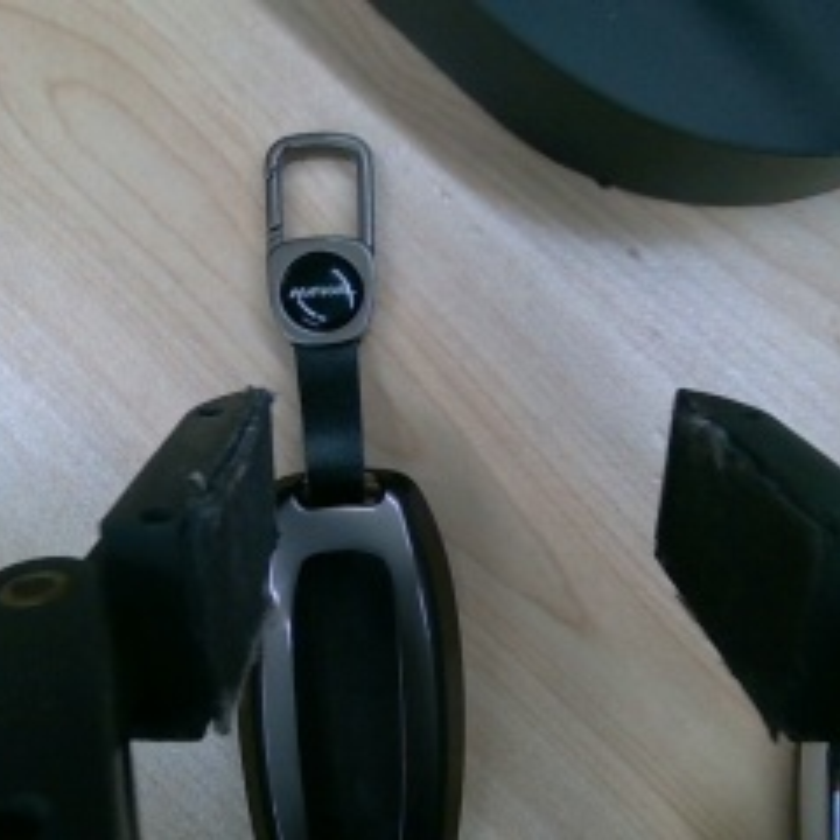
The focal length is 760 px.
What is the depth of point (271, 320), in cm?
15.2
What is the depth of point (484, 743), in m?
0.15
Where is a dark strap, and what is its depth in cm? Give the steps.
Position in the image: (323, 358)
Edge pixels: (325, 346), (337, 503)
Size in pixels = √((337 - 325)² + (503 - 346)²) = 157 px
Physical size ≈ 3.0 cm
Distance from the camera = focal length × physical size / size in pixels = 760 × 3.0 / 157 = 14.5 cm
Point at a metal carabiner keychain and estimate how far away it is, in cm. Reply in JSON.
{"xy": [351, 708], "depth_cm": 13.1}
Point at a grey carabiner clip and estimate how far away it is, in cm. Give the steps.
Position in the image: (320, 267)
Edge pixels: (317, 134), (323, 340)
Size in pixels = √((323 - 317)² + (340 - 134)²) = 206 px
Physical size ≈ 4.2 cm
Distance from the camera = focal length × physical size / size in pixels = 760 × 4.2 / 206 = 15.5 cm
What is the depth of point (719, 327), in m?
0.16
